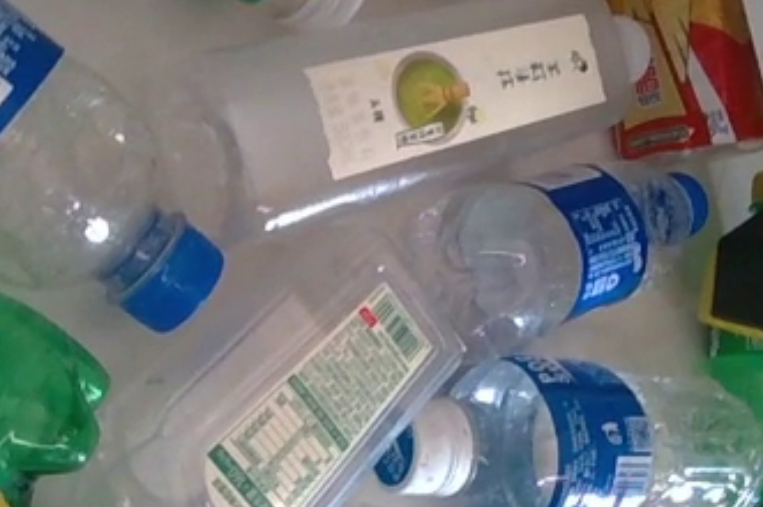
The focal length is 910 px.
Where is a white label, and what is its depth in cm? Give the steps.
Location: (404, 104)
Edge pixels: (446, 42), (470, 140)
Apparent span = sqrt((470 - 446)^2 + (140 - 42)^2) = 101 px
True span ≈ 3.2 cm
Distance = focal length * true span / apparent span = 910 * 3.2 / 101 = 28.8 cm
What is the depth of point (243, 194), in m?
0.246
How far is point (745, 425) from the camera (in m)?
0.349
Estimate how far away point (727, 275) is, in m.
0.385
